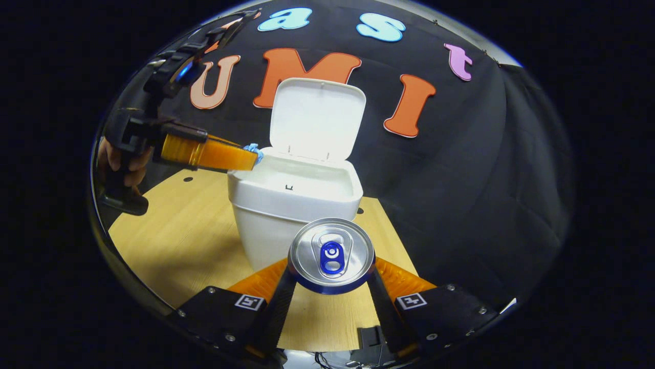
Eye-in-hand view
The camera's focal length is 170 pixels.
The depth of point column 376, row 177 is 669 millimeters.
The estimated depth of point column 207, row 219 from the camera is 423 millimeters.
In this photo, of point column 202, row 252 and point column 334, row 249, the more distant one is point column 202, row 252.
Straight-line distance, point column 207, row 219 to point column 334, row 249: 518 millimeters.
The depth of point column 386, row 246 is 489 millimeters.
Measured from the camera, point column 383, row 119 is 511 millimeters away.
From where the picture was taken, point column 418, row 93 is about 421 millimeters away.
